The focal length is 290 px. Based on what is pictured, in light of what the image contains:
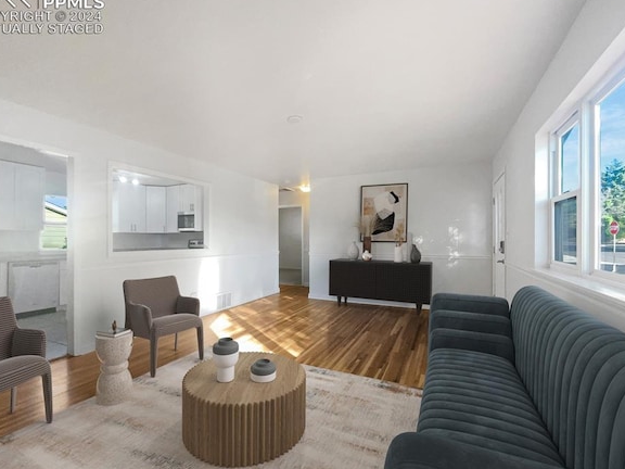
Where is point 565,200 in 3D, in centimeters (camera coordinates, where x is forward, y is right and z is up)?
(210, 185, 25)

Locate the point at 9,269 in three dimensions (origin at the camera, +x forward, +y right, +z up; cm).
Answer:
(429, -446, -52)

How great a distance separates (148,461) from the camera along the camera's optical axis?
1541 millimetres

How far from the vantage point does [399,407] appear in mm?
2048

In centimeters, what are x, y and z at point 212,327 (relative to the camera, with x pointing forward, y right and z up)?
(404, -141, -131)

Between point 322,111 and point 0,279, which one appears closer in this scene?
point 322,111

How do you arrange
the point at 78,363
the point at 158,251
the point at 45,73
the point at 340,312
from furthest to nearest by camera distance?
the point at 340,312
the point at 158,251
the point at 78,363
the point at 45,73

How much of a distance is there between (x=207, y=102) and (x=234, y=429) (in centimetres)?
257

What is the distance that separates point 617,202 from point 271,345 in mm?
3089

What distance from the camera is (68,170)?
3204 mm

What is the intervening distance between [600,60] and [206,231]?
4.72 meters

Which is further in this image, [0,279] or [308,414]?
[0,279]

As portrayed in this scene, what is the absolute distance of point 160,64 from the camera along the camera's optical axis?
6.88 ft

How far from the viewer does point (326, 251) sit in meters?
6.00

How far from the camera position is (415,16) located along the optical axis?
163cm

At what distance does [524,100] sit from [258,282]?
200 inches

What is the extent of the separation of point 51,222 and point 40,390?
3996mm

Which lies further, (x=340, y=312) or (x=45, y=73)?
(x=340, y=312)

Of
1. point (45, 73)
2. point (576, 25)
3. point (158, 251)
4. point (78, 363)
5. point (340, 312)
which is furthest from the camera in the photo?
point (340, 312)

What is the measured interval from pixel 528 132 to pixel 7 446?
14.4ft

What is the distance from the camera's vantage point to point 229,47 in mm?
1916

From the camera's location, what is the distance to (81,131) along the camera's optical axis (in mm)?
3244

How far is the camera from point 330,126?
3217mm
